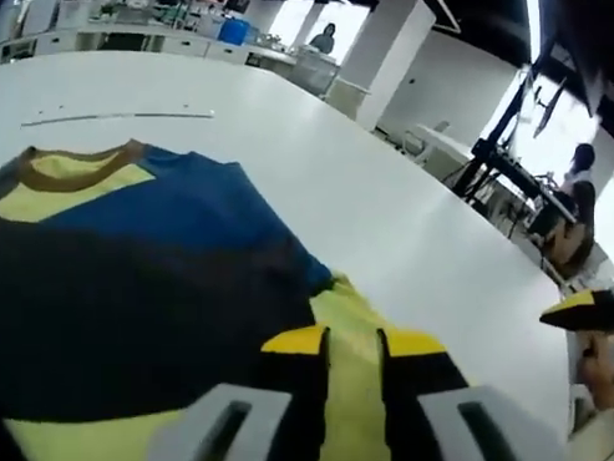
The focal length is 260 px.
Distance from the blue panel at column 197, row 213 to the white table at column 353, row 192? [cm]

About 19.0 cm apart.

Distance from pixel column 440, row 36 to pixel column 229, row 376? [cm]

About 542.7 cm apart.

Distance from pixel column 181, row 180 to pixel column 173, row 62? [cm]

About 59.8 cm apart.

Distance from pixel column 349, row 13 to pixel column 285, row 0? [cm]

About 218.3 cm apart.

